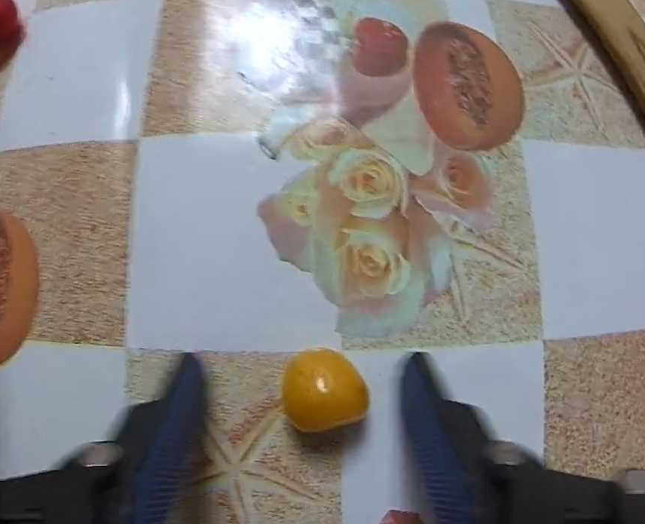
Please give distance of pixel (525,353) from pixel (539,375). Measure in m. I get 0.009 meters.
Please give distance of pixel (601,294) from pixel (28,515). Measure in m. I get 0.165 meters.
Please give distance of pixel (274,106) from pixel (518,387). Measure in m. I get 0.116 meters.
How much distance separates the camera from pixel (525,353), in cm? About 13.0 centimeters from the camera.
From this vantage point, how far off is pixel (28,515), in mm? I'd say 60 millimeters.
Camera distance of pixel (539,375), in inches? Roughly 5.1 inches.
